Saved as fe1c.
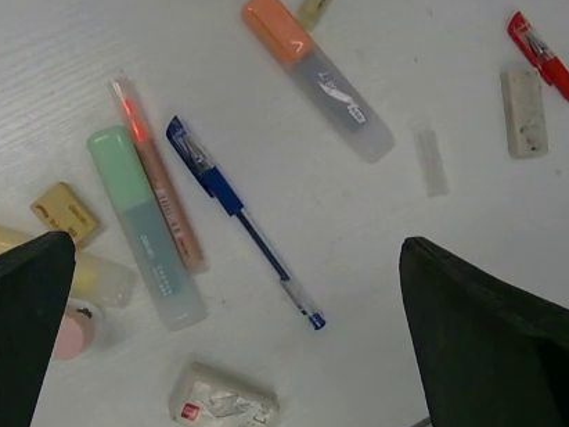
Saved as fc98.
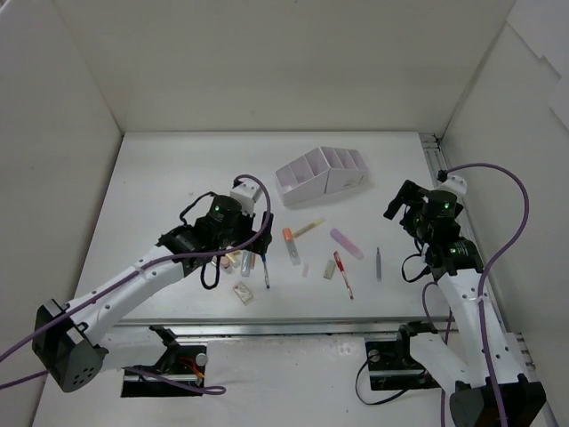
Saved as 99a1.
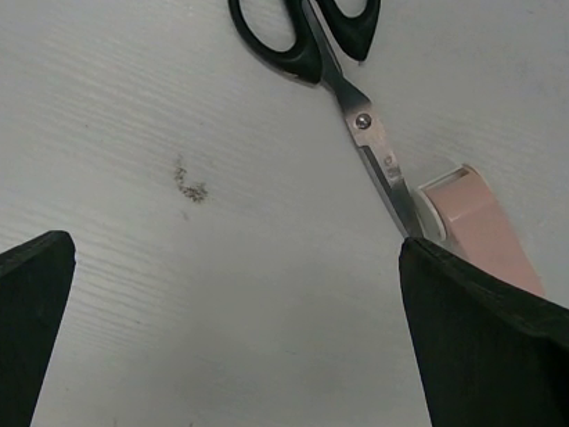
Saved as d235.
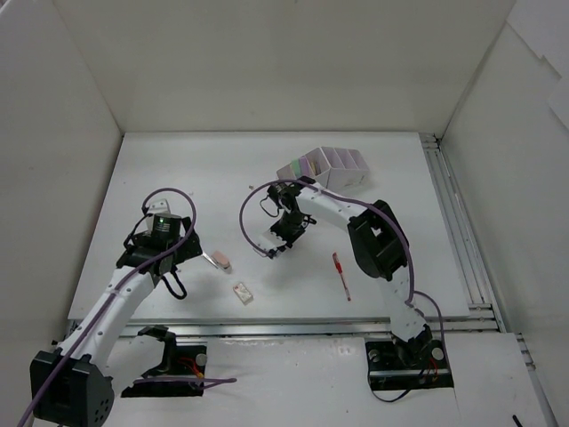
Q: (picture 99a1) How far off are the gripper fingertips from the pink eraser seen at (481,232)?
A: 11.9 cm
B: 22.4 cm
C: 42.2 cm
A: A
